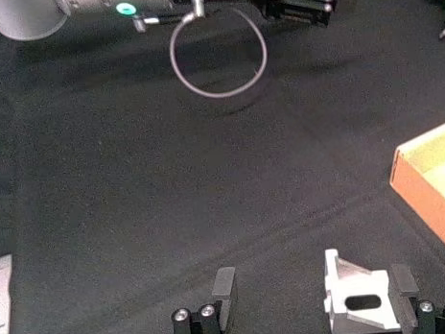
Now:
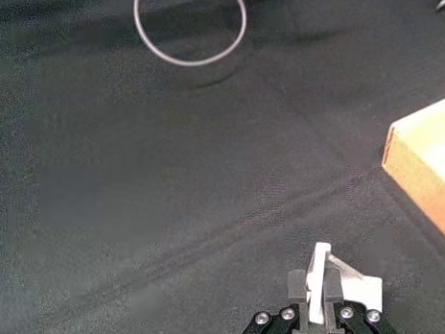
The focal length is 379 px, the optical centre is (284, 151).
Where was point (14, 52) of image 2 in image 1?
[61, 85]
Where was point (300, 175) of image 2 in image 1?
[317, 193]
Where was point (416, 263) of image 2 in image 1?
[421, 270]
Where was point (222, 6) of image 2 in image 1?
[244, 38]
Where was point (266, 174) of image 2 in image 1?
[287, 192]
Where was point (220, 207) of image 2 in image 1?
[247, 222]
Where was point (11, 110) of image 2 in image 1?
[62, 138]
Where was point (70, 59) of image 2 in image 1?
[110, 91]
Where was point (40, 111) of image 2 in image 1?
[87, 138]
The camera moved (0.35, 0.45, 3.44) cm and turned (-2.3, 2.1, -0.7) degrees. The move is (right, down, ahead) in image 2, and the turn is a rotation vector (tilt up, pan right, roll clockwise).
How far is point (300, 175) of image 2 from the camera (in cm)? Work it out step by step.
In image 1: (317, 193)
Lens distortion: small
Without the rotation = (317, 193) rotated by (2.3, -2.1, 0.7) degrees = (303, 178)
Shift in x = 303 - 300 = 3 px, too small to triangulate
Estimated depth ≈ 25.4 cm
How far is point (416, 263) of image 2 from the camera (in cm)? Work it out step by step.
In image 1: (421, 270)
Lens distortion: small
Without the rotation = (421, 270) rotated by (2.3, -2.1, 0.7) degrees = (403, 254)
Shift in x = 403 - 416 = -13 px
Pixels from centre = 403 - 284 = 119 px
Depth = (focal length · move right - pixels from centre · move ahead) / shift = (379 · 0.35 - 119 · 3.44) / (-13) = (132.65 - 409.36) / (-13) = -276.71 / (-13) = 21.3 cm
